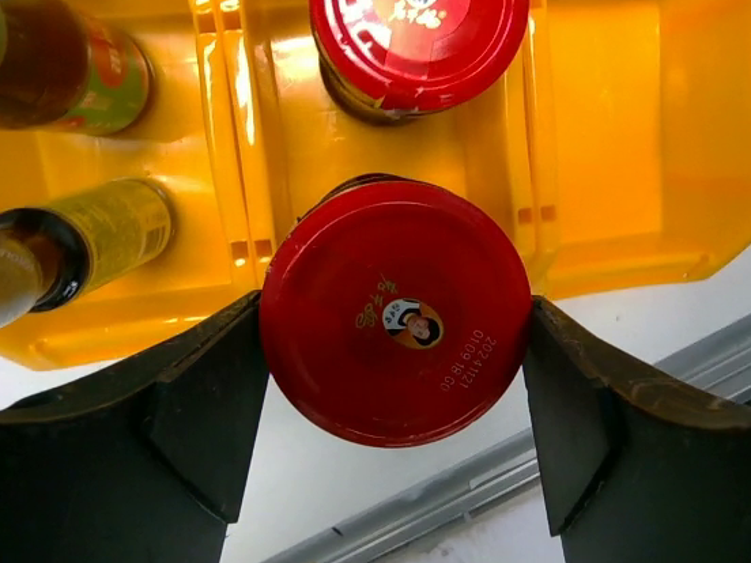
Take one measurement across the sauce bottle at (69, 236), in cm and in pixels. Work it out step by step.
Real size ≈ 3.5 cm
Endpoints: (57, 200), (89, 291)
Apparent size = sqrt((89 - 57)^2 + (291 - 200)^2) = 96 px
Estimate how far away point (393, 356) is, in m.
0.125
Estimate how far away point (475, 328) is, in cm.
12.6
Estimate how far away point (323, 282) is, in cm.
11.8
